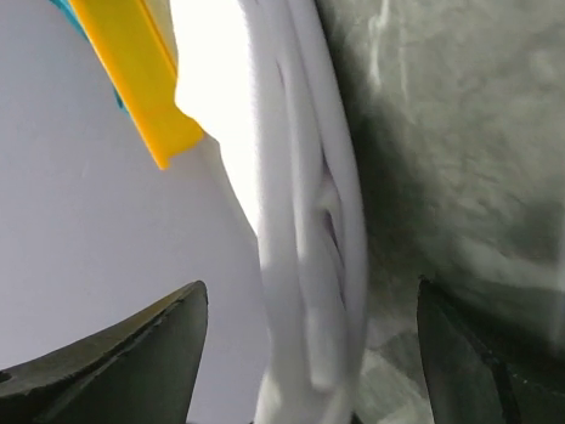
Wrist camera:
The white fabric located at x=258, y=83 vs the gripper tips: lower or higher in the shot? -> Higher.
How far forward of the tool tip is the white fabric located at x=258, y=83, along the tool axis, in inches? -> Approximately 1.0 inches.
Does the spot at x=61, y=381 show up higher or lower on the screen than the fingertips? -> Lower.
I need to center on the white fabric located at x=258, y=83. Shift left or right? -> left
